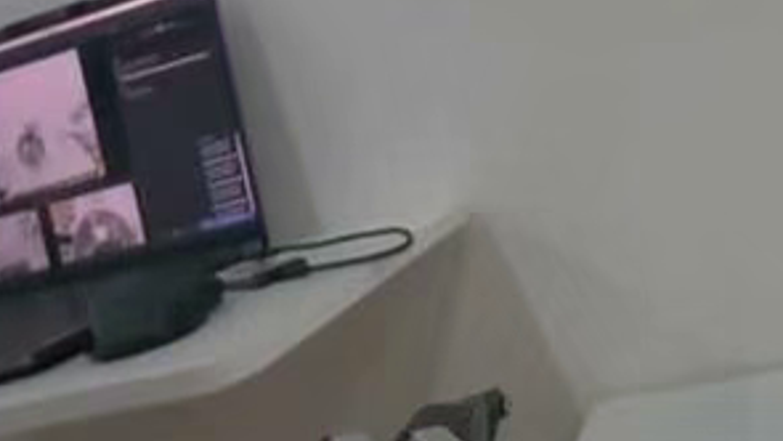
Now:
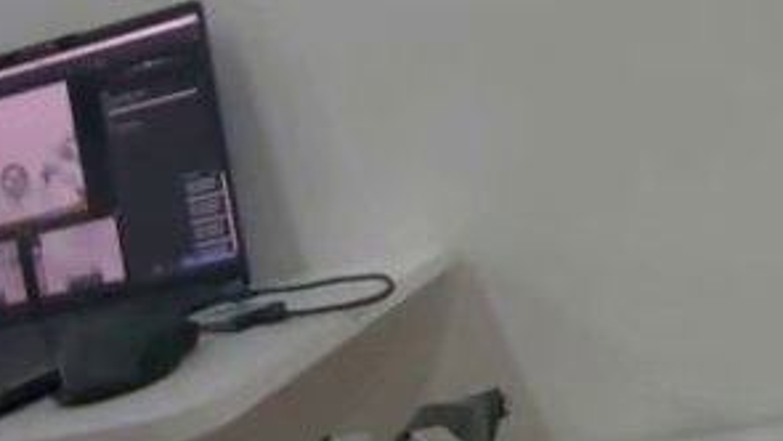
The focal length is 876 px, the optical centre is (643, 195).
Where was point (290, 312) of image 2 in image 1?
[311, 267]
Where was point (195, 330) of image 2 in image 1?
[219, 287]
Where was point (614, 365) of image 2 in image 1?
[630, 312]
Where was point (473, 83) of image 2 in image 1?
[482, 37]
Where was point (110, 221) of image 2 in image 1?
[128, 187]
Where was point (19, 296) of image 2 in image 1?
[42, 263]
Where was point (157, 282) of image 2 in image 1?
[178, 245]
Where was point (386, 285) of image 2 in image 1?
[404, 238]
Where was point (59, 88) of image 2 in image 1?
[71, 56]
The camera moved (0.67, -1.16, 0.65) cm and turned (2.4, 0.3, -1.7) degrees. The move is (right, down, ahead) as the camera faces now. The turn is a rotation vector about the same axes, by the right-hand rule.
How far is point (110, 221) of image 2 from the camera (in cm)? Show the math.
Match in image 1: (128, 187)
Lens distortion: small
Without the rotation = (128, 187) rotated by (-2.4, -0.3, 1.7) degrees = (122, 208)
Shift in y = 208 − 221 = -13 px
Pixels from centre = 208 − 195 = 13 px
Depth = (focal length × move down − pixels from centre × move ahead) / shift = (876 × (-1.16) − 13 × 0.65) / (-13) = (-1016.16 − 8.45) / (-13) = -1024.61 / (-13) = 78.8 cm
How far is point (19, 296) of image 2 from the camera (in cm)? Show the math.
Match in image 1: (42, 263)
Lens distortion: too large to triangulate
Estimated depth ≈ 80.8 cm
